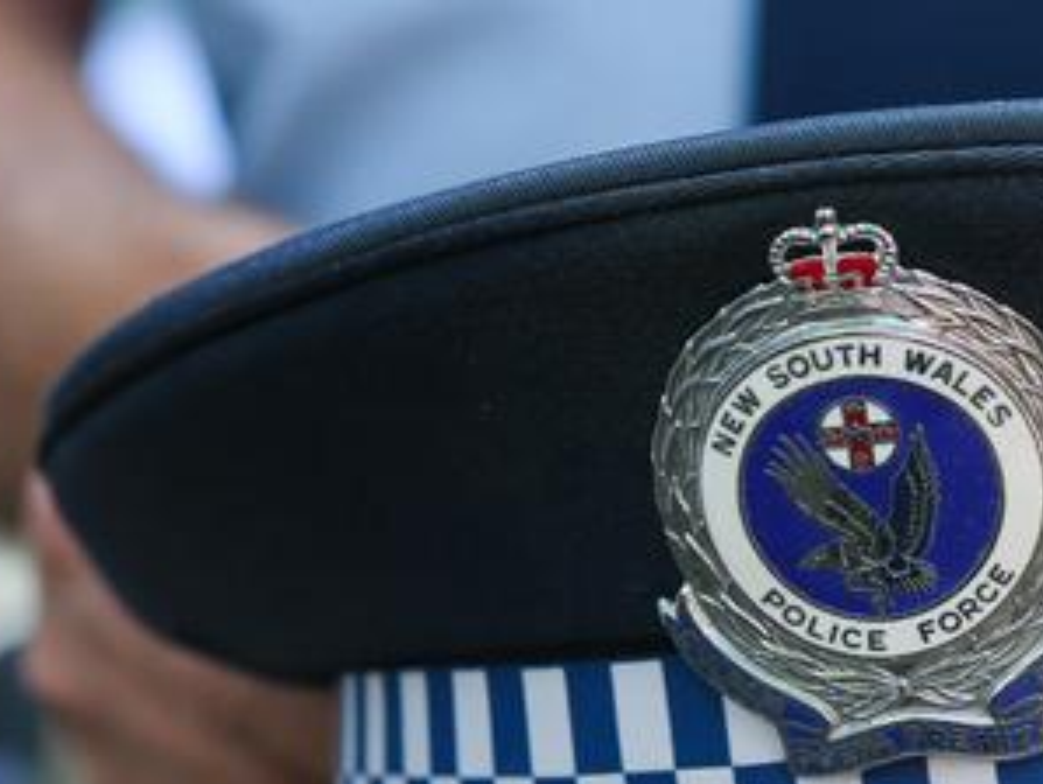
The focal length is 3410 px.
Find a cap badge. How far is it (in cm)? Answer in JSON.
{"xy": [883, 509], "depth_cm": 40.0}
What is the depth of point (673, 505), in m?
0.409
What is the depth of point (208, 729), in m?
0.518
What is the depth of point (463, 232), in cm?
40.5
